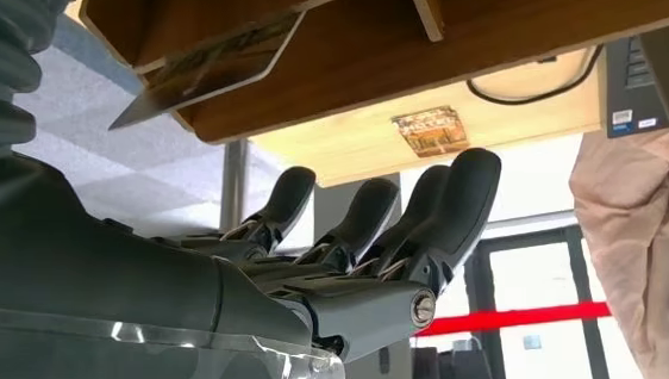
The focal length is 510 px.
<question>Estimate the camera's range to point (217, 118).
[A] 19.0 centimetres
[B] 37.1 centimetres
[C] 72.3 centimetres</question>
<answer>A</answer>
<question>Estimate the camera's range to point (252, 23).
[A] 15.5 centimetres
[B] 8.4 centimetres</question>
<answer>A</answer>
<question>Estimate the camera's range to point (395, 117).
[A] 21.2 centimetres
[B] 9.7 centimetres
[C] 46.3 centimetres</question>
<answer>C</answer>
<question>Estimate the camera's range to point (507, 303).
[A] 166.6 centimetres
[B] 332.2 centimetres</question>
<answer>B</answer>
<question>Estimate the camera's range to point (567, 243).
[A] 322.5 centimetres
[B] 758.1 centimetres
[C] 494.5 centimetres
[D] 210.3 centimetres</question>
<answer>A</answer>
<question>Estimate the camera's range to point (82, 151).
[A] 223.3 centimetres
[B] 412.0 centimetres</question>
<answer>A</answer>
